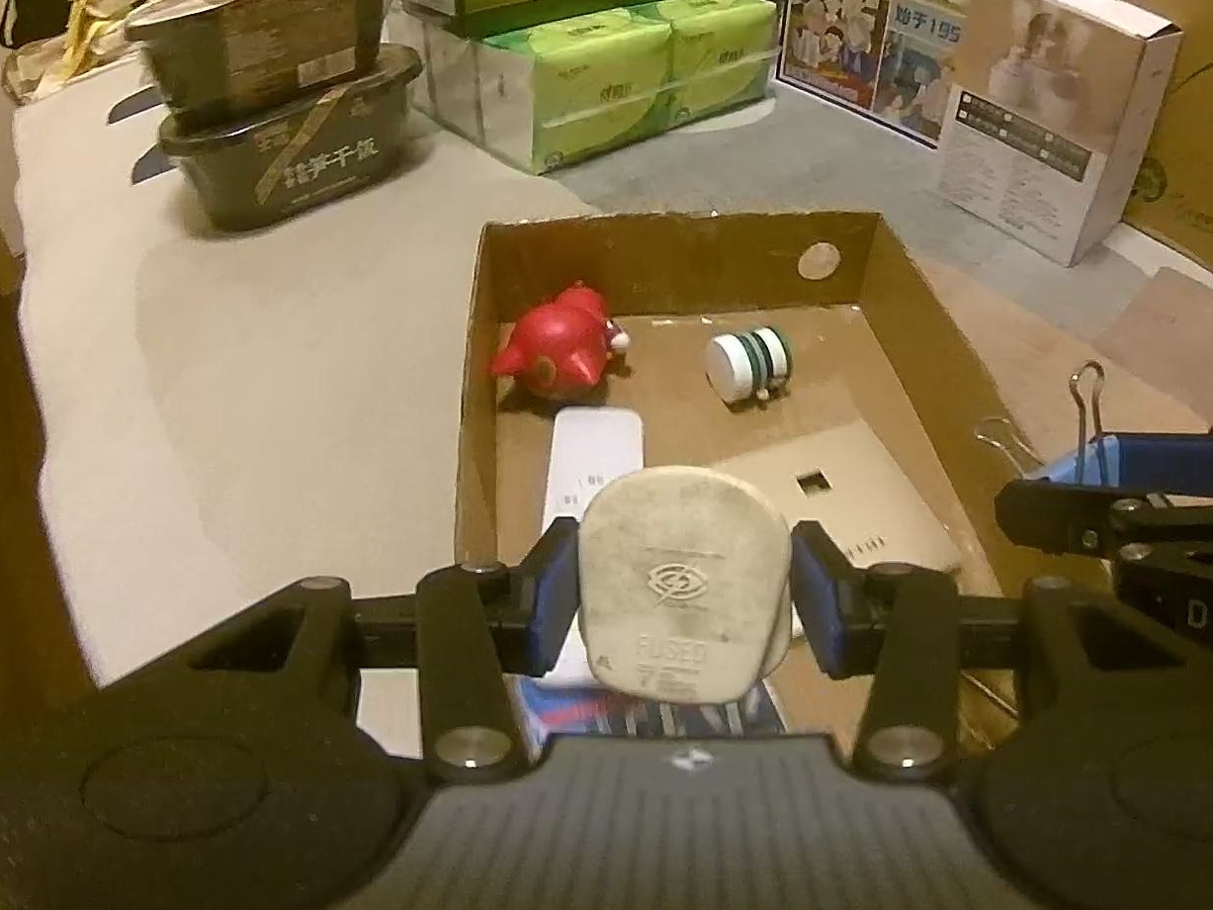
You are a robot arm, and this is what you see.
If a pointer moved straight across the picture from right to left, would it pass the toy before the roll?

No.

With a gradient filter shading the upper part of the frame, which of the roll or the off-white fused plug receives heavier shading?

The roll.

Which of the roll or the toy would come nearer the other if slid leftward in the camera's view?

The roll.

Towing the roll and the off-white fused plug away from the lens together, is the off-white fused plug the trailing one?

Yes.

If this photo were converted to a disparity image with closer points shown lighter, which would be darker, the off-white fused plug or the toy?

The toy.

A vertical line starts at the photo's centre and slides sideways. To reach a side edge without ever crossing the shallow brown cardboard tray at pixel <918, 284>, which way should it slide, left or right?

Left.

